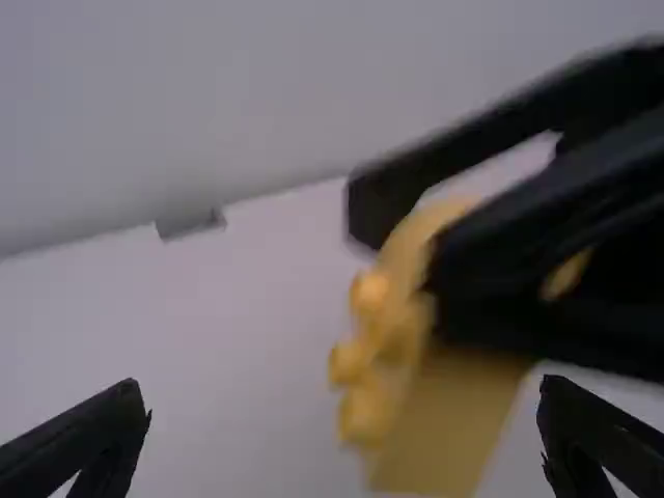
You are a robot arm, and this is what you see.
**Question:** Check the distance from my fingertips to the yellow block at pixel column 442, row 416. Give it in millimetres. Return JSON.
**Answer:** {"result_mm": 35}

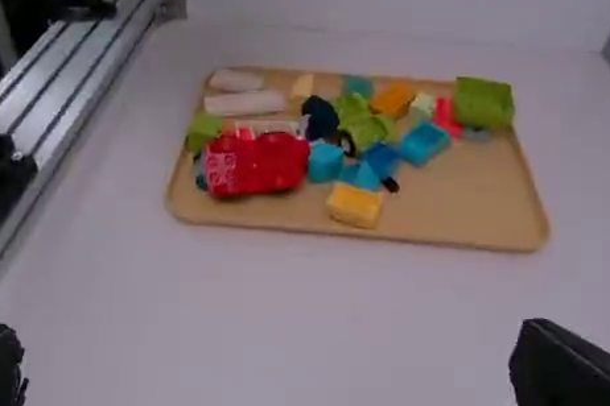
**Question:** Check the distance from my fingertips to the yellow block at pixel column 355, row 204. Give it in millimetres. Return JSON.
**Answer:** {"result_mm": 413}

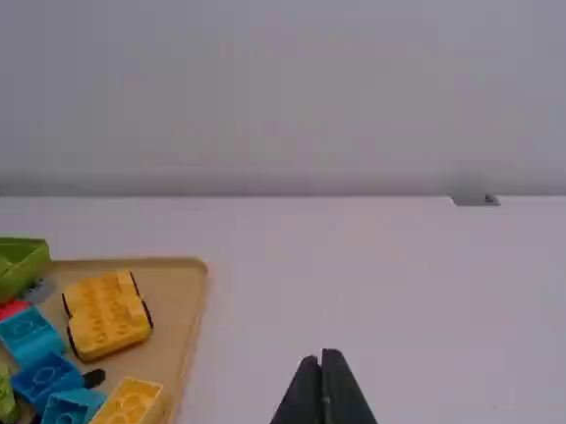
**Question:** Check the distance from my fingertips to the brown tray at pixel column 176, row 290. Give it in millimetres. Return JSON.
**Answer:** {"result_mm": 329}

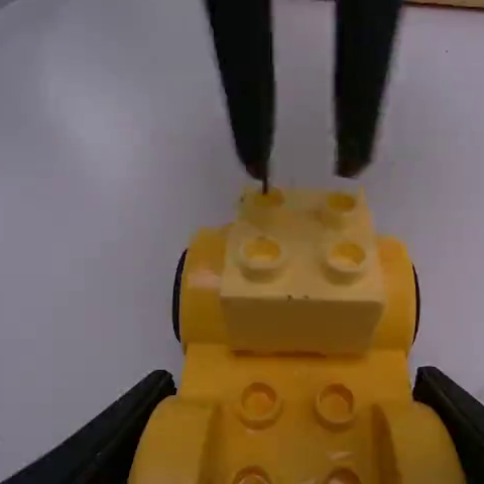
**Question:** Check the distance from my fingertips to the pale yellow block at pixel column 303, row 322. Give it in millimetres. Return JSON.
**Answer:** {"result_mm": 23}

